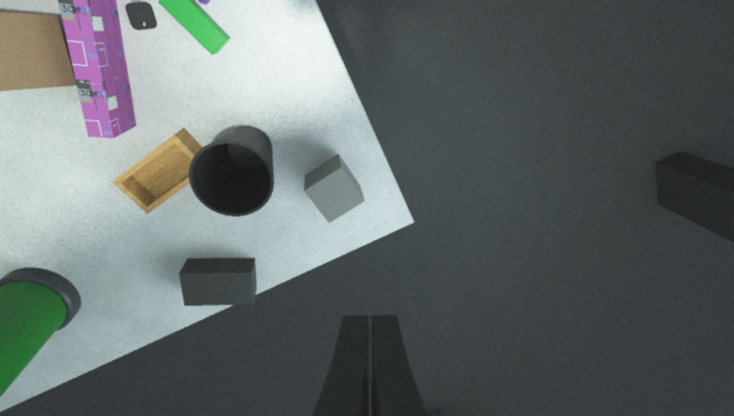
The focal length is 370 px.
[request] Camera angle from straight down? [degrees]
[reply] Approx. 27 deg.
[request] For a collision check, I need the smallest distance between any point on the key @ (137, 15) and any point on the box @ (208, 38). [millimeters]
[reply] Approx. 13 mm.
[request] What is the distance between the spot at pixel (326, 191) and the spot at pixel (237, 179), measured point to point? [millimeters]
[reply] Approx. 97 mm.
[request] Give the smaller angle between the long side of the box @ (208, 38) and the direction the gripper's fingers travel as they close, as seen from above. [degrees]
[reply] Approx. 49 deg.
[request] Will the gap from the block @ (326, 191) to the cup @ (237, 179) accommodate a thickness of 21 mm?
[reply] Yes.
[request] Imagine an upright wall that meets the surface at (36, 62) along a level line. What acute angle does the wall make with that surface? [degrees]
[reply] Approx. 40 deg.
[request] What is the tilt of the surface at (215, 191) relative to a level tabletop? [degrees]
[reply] Approx. 84 deg.
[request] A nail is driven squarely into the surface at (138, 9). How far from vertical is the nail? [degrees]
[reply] Approx. 0 deg.
